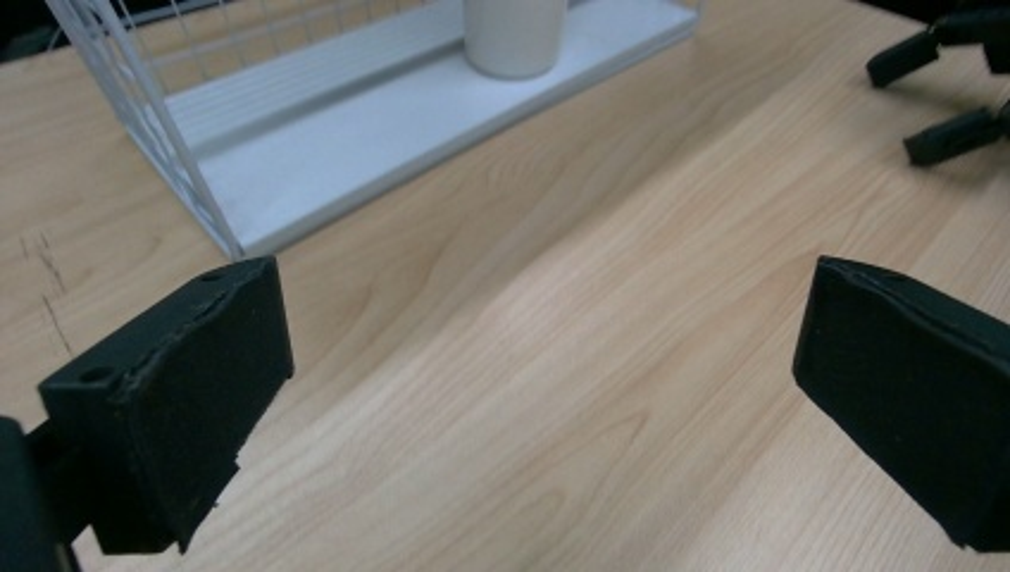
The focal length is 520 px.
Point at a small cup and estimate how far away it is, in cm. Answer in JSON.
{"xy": [513, 34], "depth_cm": 31.4}
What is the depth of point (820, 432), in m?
0.210
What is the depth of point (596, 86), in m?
0.373
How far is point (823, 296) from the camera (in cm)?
8.1
